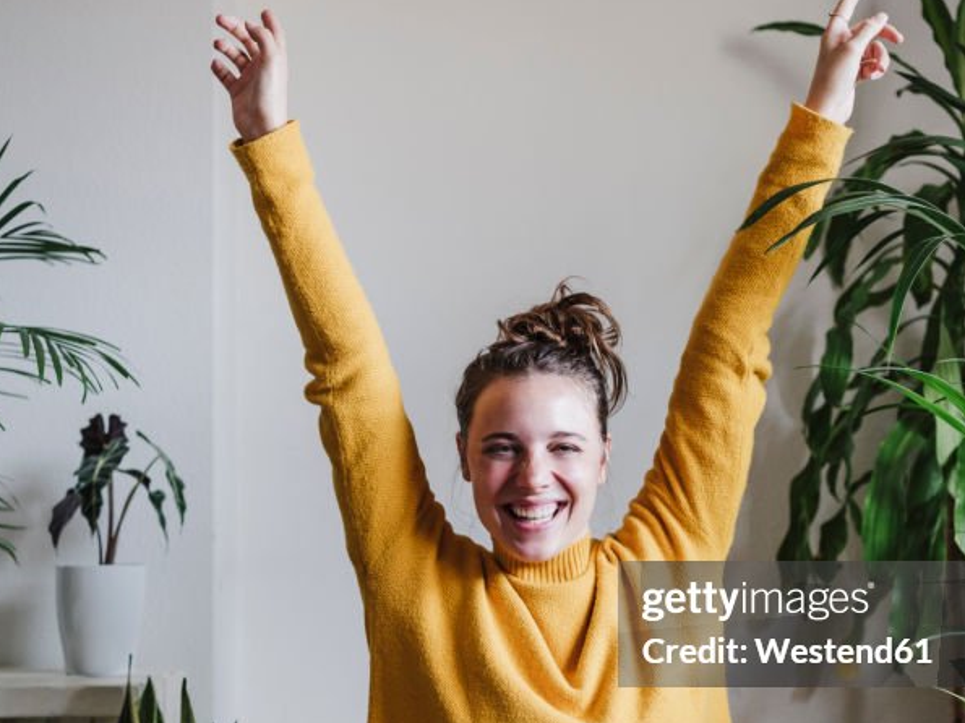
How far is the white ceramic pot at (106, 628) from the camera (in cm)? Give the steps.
Opposite edges: (101, 564), (101, 677)
Actual size ~ 21.5 cm
Apparent size = 677 - 564 = 113 px
Focal length ~ 1340 px
Depth = focal length * actual size / apparent size = 1340 * 21.5 / 113 = 255.0 cm
